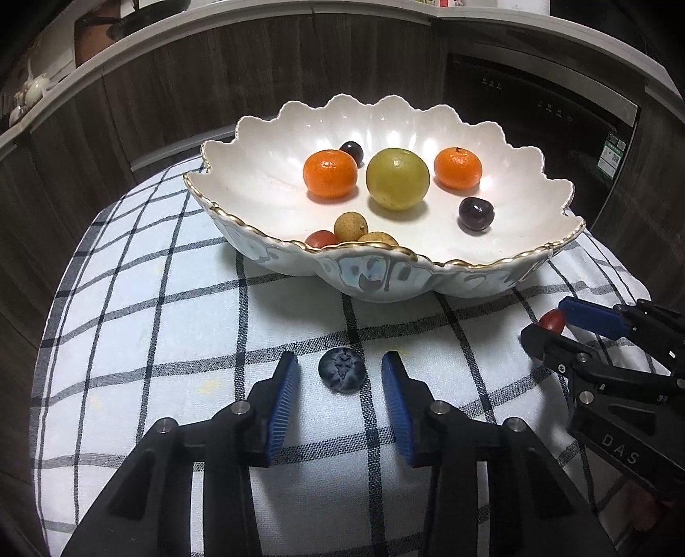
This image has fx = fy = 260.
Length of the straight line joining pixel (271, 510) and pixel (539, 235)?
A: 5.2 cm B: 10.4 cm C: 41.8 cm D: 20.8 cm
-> D
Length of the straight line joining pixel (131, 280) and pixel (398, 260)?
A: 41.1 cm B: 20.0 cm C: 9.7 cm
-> B
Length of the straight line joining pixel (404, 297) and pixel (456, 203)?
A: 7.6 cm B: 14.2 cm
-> B
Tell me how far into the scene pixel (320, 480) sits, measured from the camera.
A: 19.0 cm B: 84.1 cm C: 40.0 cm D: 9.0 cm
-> D
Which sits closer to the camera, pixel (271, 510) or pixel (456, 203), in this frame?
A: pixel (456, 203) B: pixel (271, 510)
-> B
